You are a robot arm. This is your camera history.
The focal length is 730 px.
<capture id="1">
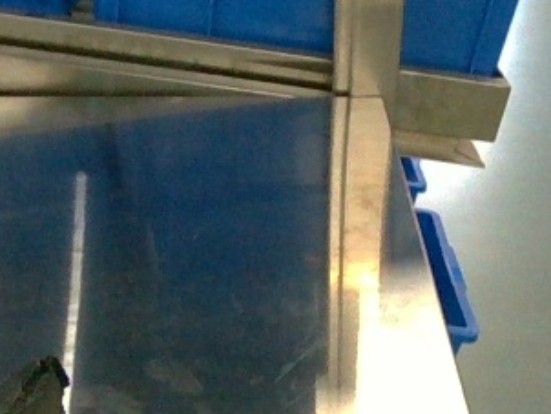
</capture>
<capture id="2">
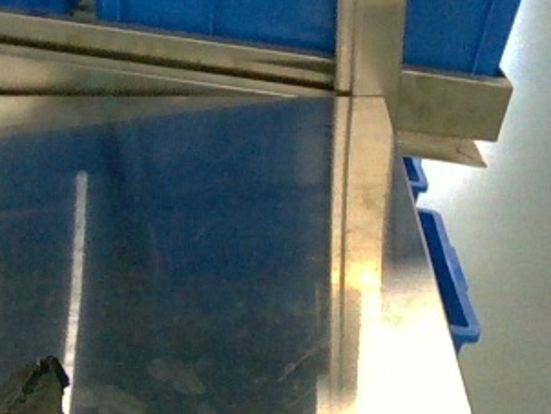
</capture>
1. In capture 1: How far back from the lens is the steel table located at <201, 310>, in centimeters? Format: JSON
{"result_cm": 45}
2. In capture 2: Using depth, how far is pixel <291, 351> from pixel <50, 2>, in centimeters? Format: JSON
{"result_cm": 60}
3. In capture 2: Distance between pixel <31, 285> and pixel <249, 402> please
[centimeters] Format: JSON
{"result_cm": 18}
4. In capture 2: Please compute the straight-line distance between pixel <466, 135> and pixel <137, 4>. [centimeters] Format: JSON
{"result_cm": 39}
